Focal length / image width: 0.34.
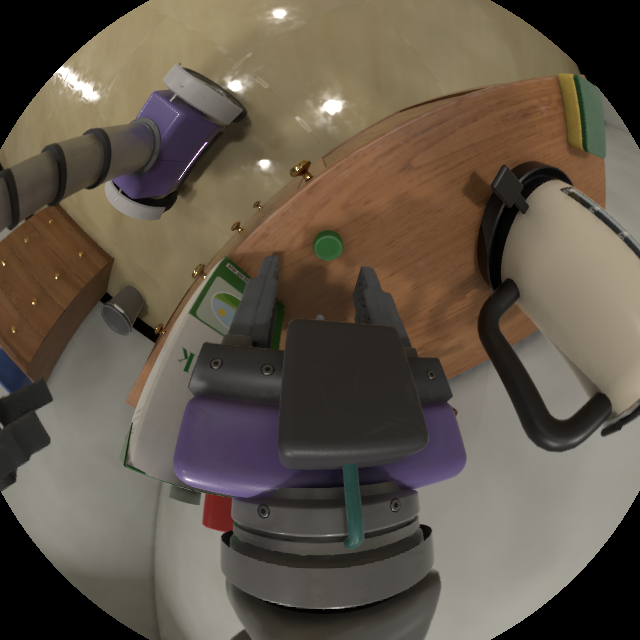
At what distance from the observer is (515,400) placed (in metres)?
0.107

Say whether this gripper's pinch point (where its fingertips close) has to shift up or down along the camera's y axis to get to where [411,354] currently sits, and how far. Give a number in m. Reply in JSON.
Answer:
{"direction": "down", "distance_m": 0.047}

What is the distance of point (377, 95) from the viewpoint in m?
0.511

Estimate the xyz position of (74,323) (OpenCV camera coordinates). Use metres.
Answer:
(-1.594, 0.023, 0.765)

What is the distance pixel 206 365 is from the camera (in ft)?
0.214

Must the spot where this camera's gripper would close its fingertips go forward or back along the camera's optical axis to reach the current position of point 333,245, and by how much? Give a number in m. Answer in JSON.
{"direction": "forward", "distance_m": 0.025}

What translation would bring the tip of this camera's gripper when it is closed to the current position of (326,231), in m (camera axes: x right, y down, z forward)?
(0.007, -0.045, 0.023)

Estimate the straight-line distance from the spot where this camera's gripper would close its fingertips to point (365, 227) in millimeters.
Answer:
69

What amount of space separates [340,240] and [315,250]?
2.3 centimetres

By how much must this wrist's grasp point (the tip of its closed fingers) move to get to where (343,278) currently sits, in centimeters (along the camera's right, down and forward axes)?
(2.5, -1.1, 6.1)

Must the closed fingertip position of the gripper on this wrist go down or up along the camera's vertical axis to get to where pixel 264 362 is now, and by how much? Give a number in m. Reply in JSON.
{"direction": "down", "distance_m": 0.045}

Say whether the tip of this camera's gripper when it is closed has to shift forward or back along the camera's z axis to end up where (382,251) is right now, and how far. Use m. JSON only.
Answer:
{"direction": "forward", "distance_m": 0.039}

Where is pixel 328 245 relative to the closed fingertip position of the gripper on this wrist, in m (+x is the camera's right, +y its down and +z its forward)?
(0.009, -0.033, 0.025)

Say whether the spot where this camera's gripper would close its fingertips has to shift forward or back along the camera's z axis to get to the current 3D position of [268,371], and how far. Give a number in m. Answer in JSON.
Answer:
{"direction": "back", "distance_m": 0.088}

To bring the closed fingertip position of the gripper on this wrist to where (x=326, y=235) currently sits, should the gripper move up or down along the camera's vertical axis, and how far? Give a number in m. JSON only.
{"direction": "up", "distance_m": 0.040}

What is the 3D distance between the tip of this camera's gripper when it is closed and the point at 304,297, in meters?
0.080

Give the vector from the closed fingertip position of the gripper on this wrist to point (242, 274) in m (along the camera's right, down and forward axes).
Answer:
(-0.075, -0.014, 0.047)

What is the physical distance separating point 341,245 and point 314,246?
0.023 meters

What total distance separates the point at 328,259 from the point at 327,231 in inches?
0.99

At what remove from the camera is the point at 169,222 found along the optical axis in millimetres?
874
